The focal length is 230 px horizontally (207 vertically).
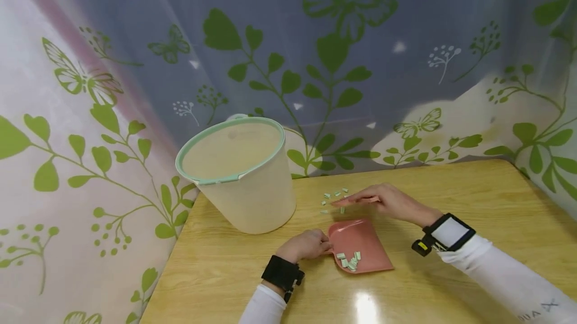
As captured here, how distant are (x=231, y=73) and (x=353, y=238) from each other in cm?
53.4

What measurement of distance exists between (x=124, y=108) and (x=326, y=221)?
2.026 ft

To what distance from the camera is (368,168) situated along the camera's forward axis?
0.730 metres

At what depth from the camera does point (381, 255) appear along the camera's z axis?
0.522 meters

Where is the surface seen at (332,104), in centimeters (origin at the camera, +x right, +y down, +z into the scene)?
(10.9, -15.9, 55.9)

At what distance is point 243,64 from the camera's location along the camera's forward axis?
1.692ft

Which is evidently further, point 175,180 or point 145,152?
point 175,180

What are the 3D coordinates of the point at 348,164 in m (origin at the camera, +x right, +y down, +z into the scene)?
(0.189, 0.007, 0.722)

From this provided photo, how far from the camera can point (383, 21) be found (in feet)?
1.378

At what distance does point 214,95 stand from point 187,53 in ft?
0.379

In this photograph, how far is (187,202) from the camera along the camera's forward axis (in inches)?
29.80

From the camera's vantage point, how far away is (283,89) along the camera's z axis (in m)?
0.547

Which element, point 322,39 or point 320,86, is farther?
point 320,86

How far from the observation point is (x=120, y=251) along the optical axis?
483mm

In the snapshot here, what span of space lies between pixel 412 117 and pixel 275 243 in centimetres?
50.7

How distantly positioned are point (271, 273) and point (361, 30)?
1.794 feet

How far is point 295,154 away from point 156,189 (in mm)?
411

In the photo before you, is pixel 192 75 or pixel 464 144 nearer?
pixel 192 75

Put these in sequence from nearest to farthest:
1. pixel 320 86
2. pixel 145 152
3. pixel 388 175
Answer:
pixel 320 86 → pixel 145 152 → pixel 388 175

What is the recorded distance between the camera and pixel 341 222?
60.9 centimetres

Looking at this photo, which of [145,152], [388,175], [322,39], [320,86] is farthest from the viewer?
[388,175]

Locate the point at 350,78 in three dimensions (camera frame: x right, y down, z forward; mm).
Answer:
(138, -207, 506)

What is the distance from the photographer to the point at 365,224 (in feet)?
1.936
